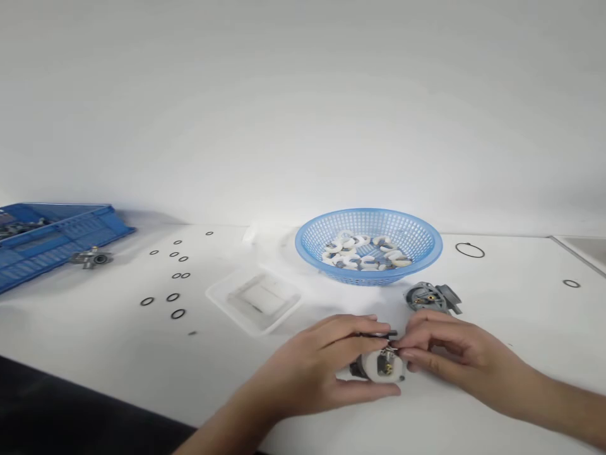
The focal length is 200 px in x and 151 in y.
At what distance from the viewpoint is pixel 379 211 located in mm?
492

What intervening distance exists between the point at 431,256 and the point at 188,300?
477 millimetres

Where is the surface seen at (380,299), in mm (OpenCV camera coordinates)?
(141, 171, 349)

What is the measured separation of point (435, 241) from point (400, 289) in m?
0.14

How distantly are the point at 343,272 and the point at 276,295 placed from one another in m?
0.16

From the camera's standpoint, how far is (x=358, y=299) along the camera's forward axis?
35.5 centimetres

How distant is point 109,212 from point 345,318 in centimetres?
88.0

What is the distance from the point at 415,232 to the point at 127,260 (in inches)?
30.73

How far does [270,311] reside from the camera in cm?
36.6

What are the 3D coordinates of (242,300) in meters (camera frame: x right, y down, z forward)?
(-0.116, 0.188, 0.403)

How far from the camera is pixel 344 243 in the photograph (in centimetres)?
48.4

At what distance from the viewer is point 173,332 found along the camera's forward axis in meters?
0.36

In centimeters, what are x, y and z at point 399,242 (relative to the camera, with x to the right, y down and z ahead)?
(23.6, 4.9, 46.5)

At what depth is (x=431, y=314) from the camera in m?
0.24

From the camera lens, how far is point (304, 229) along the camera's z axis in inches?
17.71

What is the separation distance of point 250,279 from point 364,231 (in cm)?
31.6

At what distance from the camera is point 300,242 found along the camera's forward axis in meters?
0.41

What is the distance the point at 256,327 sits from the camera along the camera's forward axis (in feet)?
1.07
